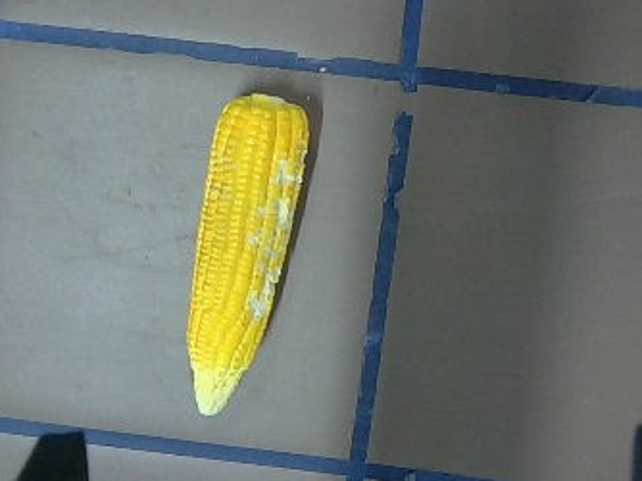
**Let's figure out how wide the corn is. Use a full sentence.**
Width-wise, the corn comes in at 4.7 cm.

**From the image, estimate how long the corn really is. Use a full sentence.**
Along its longest axis, the corn measures 17.9 cm.

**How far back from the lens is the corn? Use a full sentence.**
The corn has a depth from the camera of 46.4 cm.

